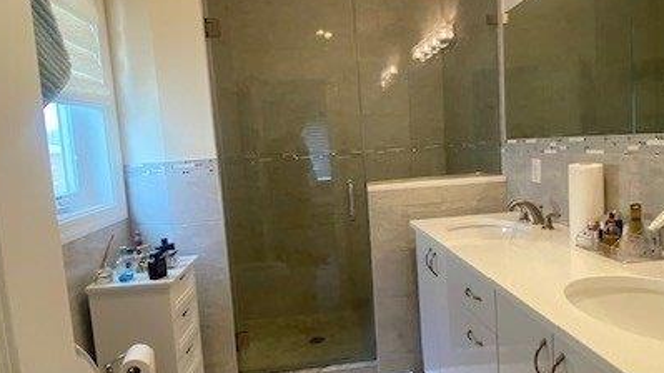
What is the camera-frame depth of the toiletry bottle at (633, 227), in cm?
142.3
